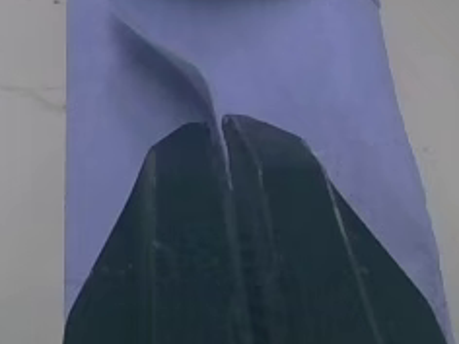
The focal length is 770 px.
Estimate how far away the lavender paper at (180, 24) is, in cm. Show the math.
Real span ~ 4.7 cm
Opposite edges: (66, 23), (379, 26)
Span in pixels = sqrt((379 - 66)**2 + (26 - 23)**2) = 313 px
Distance = focal length * real span / span in pixels = 770 * 4.7 / 313 = 11.6 cm
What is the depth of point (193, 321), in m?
0.062
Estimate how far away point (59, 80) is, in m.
0.112
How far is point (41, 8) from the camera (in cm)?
11.7
